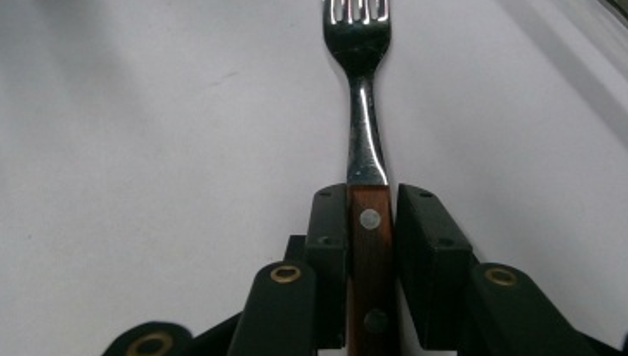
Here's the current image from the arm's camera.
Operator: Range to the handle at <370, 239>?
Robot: Depth: 9 cm.
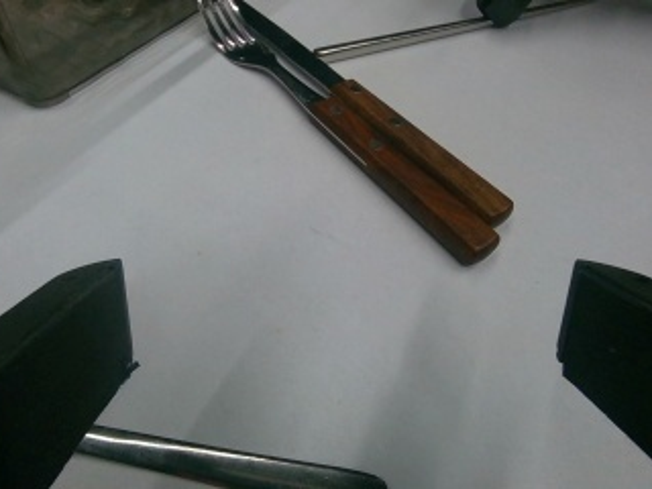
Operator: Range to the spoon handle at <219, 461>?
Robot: Depth: 11 cm.
